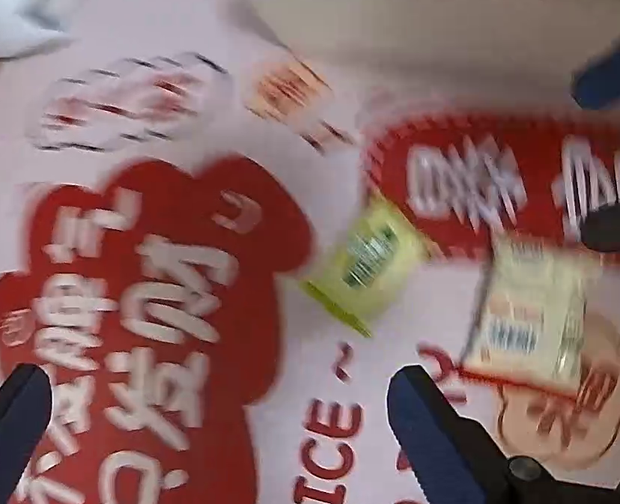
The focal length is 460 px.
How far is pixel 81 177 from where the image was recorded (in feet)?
1.08

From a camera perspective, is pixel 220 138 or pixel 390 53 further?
pixel 220 138

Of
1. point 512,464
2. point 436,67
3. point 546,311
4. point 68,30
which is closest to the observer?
point 512,464

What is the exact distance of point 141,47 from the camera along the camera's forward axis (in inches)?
13.55

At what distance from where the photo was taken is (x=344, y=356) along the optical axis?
24.2 centimetres

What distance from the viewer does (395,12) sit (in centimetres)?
22.2

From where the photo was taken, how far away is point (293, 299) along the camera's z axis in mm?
258

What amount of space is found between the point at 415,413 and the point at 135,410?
0.738 feet

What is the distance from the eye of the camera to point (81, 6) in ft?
1.26

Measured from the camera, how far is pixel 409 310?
23.8cm

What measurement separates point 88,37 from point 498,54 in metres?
0.36

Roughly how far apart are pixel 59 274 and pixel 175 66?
187mm

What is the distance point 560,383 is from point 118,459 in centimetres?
26.9

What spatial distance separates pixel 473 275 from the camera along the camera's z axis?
232mm

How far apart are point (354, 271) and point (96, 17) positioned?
1.188 ft

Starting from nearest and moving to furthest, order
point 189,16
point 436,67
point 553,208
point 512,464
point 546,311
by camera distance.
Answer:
point 512,464, point 546,311, point 553,208, point 436,67, point 189,16

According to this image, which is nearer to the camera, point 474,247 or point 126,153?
point 474,247

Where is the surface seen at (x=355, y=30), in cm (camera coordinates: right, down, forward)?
(3.2, -12.9, 25.0)

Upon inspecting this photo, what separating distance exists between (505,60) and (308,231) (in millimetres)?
156

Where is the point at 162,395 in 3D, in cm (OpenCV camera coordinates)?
(-8.9, 9.0, 26.7)

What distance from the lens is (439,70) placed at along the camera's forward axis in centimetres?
26.1

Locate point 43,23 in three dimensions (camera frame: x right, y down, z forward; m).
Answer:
(-0.242, -0.222, 0.345)

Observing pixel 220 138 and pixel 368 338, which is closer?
pixel 368 338
